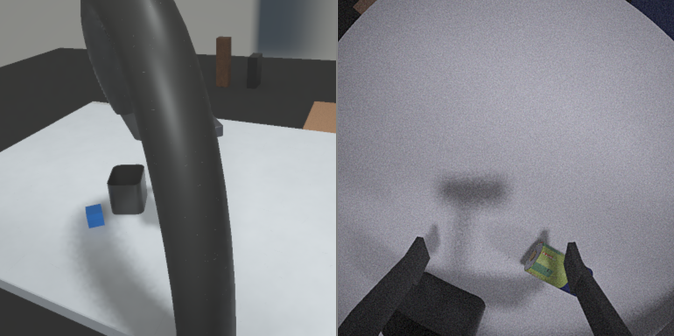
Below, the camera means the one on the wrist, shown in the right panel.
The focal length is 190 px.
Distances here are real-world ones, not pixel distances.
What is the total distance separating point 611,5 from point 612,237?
1.059ft

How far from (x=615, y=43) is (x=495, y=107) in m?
0.18

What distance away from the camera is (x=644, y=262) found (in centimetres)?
16.6

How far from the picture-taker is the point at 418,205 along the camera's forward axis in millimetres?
198

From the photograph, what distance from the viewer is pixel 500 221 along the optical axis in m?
0.19

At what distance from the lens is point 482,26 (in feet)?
0.66

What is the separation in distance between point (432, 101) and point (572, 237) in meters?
0.21

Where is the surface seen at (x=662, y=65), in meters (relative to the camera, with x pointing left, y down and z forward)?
(-0.211, -0.142, 0.172)

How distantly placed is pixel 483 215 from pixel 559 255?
0.09m

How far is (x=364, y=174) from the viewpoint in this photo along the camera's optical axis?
210mm

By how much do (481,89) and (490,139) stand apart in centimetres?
5.7

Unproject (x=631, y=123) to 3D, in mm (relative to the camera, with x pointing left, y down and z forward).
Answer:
(-138, -50, 176)

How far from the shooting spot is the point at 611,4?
18.3 centimetres

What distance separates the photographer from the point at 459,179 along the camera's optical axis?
0.636 feet

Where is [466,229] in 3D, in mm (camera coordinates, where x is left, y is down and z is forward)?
(42, 65, 191)

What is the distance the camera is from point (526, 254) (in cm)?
18.3

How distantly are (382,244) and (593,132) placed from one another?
289 mm

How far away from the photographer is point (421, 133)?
20.2 cm
